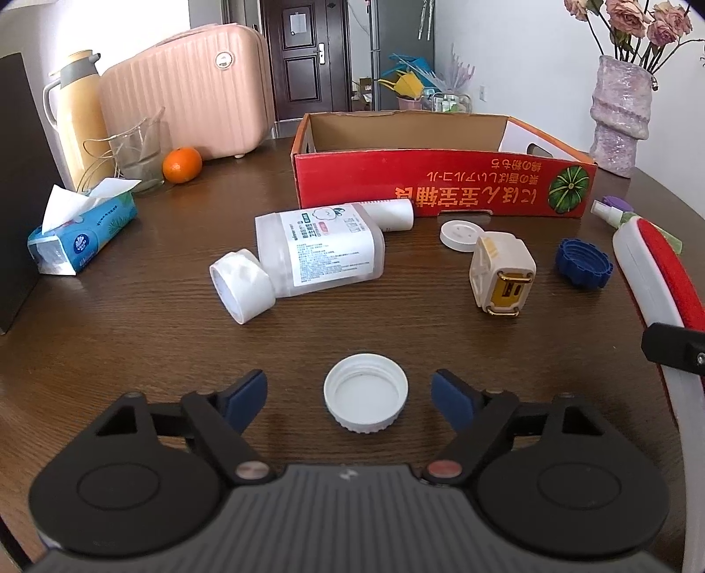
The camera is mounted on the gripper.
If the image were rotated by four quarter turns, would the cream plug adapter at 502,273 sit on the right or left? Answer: right
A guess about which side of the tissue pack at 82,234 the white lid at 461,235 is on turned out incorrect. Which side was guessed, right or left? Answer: left
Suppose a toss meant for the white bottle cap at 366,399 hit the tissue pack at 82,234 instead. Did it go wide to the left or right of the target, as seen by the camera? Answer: left
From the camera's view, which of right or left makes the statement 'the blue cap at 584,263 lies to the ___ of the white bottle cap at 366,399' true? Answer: right
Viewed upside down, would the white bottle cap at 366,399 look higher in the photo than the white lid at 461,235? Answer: yes
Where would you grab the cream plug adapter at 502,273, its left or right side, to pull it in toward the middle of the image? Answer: left
